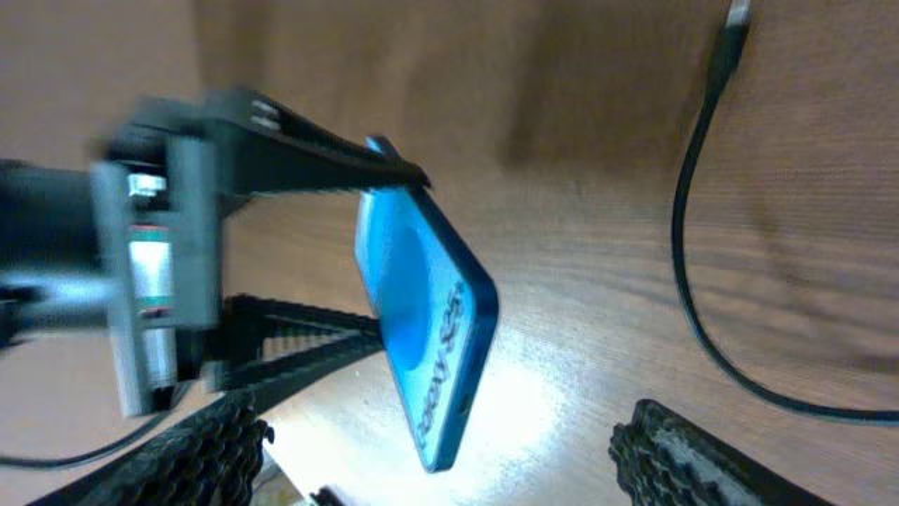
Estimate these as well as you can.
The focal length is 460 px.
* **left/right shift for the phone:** left: 0.6 cm
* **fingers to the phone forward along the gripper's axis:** 6.3 cm
